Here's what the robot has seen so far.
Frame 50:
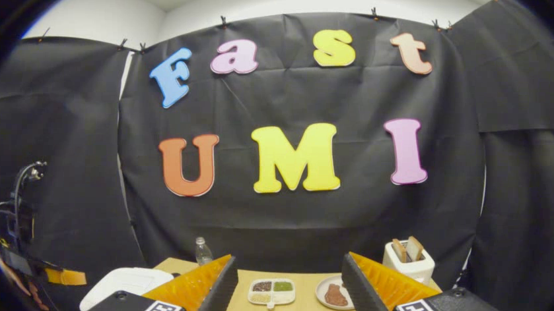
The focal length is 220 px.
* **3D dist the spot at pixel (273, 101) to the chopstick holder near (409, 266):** 0.892 meters.
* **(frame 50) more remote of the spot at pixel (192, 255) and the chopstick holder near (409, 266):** The spot at pixel (192, 255).
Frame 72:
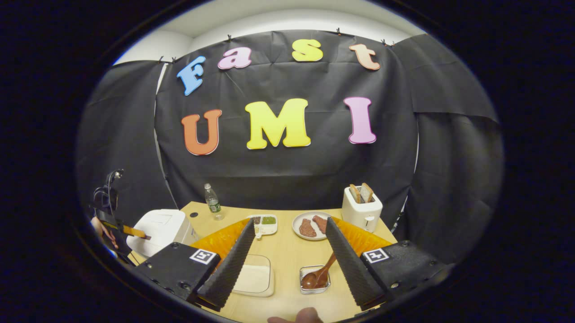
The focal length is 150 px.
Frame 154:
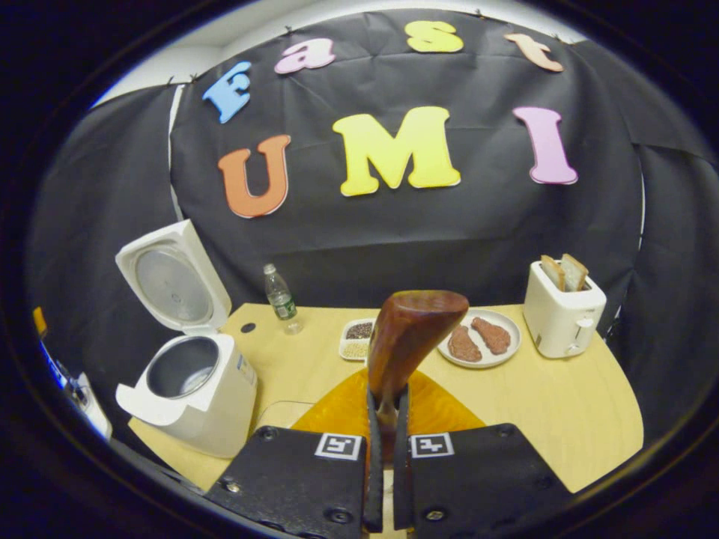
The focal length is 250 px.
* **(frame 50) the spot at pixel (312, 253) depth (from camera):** 0.803 meters.
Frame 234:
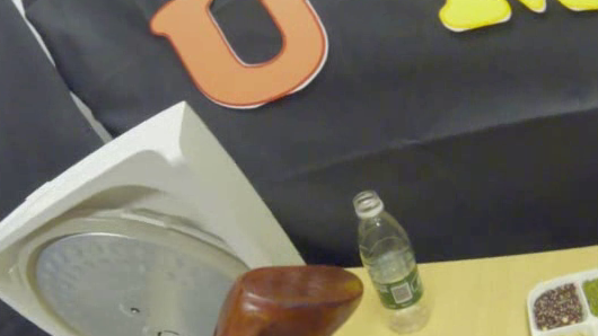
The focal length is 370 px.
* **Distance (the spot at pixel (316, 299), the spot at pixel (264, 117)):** 0.593 meters.
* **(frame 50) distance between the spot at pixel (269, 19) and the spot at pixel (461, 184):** 1.416 meters.
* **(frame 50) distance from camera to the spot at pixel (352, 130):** 0.858 meters.
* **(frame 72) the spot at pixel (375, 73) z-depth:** 0.644 meters.
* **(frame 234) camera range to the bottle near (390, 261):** 0.402 meters.
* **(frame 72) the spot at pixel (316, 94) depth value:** 0.736 meters.
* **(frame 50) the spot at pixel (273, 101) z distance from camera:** 0.932 meters.
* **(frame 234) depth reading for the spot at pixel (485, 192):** 0.548 meters.
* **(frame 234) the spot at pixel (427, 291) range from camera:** 0.507 meters.
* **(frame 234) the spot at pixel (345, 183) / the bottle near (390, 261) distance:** 0.258 meters.
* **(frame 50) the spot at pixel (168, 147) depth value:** 0.937 meters.
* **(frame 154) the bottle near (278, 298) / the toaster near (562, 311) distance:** 0.649 meters.
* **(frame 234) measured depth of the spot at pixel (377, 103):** 0.576 meters.
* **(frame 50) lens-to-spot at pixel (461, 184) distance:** 0.701 meters.
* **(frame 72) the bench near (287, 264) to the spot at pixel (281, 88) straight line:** 0.977 meters.
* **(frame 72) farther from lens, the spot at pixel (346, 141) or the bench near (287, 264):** The spot at pixel (346, 141).
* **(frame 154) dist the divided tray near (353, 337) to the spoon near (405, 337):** 0.530 meters.
